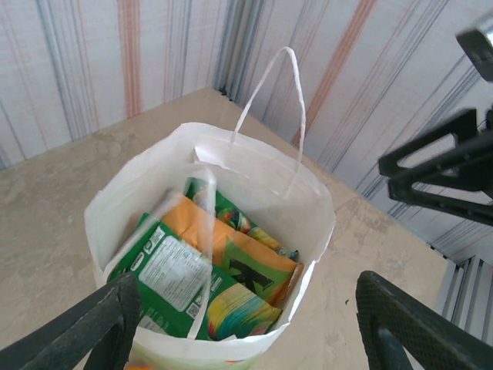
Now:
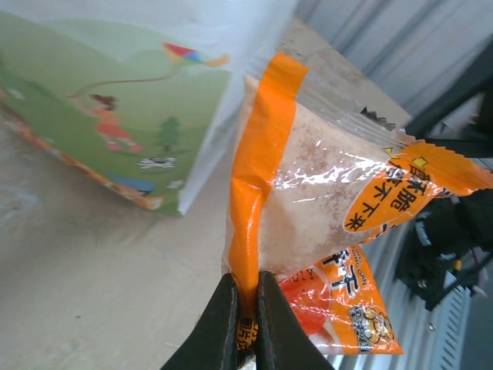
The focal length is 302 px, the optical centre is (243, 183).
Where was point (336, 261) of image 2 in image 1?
out of view
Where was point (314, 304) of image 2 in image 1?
out of view
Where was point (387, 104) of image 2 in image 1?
[417, 248]
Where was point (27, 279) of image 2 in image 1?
out of view
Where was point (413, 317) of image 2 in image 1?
out of view
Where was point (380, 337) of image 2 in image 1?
out of view
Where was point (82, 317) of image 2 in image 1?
out of view
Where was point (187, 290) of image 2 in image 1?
out of view
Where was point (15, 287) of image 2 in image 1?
out of view
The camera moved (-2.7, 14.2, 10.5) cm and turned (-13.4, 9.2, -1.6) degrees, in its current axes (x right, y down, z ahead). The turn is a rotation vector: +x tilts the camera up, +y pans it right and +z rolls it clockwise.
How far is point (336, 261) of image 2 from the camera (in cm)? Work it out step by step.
Match in image 1: out of view, so can't triangulate
Depth ≈ 10.2 cm
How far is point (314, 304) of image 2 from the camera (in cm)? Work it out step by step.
Match in image 1: out of view, so can't triangulate
Depth ≈ 9.7 cm
